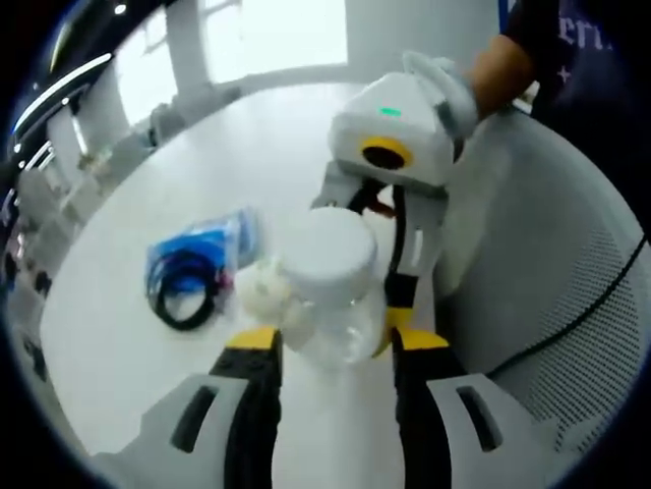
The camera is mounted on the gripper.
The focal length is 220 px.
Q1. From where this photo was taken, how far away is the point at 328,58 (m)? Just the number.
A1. 1.683

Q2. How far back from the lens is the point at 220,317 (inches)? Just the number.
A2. 9.0

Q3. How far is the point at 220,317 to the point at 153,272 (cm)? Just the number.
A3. 13.4

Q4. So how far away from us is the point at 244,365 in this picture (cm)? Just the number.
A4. 6.9

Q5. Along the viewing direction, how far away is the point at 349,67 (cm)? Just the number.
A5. 173.5

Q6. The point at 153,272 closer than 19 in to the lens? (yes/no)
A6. Yes

